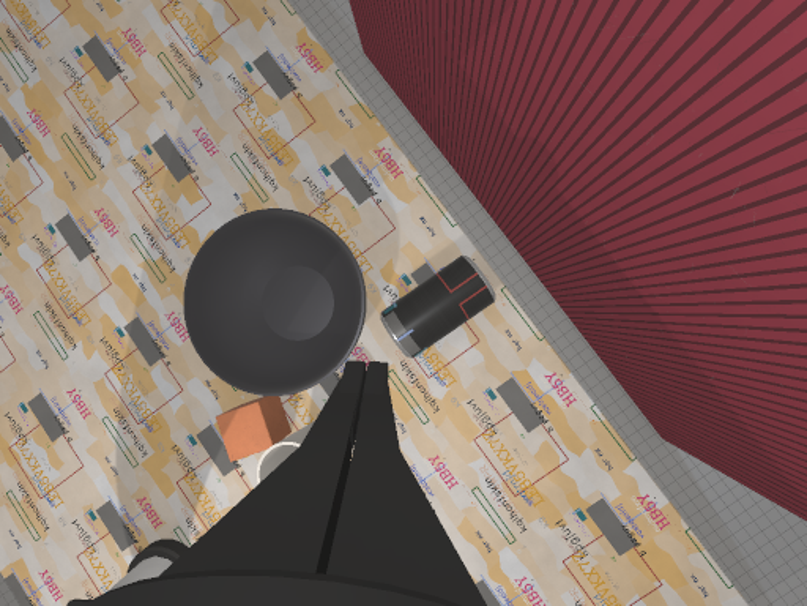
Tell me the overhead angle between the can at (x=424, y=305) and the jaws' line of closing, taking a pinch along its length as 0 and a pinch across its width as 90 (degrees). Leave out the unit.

37

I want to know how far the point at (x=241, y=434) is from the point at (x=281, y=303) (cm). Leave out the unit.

16.2

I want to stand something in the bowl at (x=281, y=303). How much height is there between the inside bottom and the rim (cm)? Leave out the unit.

7.5

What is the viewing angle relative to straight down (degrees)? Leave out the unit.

5

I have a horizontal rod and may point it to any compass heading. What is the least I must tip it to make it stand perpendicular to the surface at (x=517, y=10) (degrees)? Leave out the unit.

0

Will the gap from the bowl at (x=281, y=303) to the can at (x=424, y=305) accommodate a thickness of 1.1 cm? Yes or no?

yes

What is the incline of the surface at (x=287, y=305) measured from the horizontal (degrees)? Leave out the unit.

0

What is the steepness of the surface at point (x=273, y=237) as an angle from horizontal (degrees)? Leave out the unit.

48

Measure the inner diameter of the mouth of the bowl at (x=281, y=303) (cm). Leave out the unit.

20.0

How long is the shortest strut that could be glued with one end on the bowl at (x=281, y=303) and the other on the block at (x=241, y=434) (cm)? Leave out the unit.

1.6

